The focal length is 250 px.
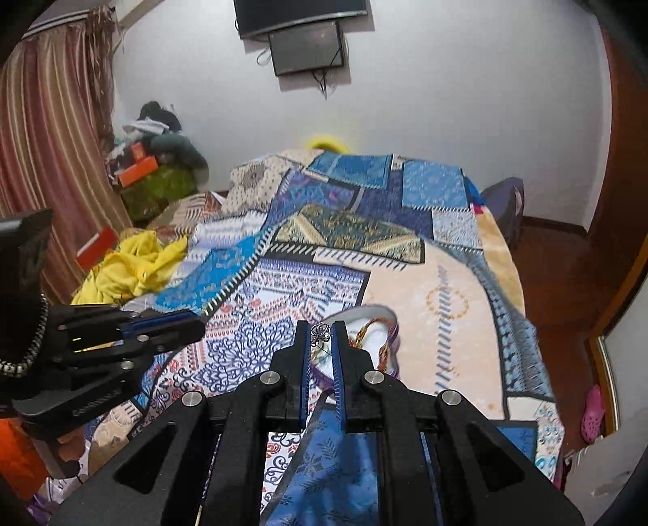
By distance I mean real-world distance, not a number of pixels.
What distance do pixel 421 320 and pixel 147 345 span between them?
252 millimetres

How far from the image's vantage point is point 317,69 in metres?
1.047

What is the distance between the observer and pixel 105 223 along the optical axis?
50.61 inches

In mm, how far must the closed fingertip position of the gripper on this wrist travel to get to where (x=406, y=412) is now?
74

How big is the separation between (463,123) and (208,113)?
1.600 meters

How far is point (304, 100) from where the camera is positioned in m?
1.212

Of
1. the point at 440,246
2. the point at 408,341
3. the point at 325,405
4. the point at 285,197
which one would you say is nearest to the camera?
the point at 325,405

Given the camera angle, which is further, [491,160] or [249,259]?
[491,160]

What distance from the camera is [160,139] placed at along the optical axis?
126.5 cm

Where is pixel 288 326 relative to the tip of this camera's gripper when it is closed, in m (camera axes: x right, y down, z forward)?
(-0.032, 0.033, 0.158)

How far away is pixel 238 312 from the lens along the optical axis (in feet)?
1.017

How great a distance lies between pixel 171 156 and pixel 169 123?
0.271 m

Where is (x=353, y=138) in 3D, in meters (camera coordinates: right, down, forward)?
(0.223, -0.751, 1.305)

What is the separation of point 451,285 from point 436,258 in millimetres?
64

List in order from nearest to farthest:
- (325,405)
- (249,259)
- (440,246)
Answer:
(325,405)
(249,259)
(440,246)

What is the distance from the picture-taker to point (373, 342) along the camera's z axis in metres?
0.224

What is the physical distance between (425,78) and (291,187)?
1.079 metres

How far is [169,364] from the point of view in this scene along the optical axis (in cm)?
22.4

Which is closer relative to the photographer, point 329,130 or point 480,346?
point 480,346

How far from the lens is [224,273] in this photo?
1.180 ft

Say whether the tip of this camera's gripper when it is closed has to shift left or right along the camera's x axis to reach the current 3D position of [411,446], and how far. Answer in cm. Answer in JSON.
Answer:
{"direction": "right", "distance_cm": 2.3}

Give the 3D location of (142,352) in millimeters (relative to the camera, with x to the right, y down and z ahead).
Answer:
(-99, 49, 112)

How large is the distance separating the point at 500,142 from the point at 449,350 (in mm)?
1498

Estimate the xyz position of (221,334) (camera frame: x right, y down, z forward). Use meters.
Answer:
(-0.113, 0.081, 0.281)

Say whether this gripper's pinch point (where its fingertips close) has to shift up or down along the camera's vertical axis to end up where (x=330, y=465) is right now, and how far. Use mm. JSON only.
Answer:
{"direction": "down", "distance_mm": 117}

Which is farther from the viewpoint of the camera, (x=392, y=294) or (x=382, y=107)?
(x=382, y=107)

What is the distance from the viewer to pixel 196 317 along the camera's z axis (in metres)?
0.160
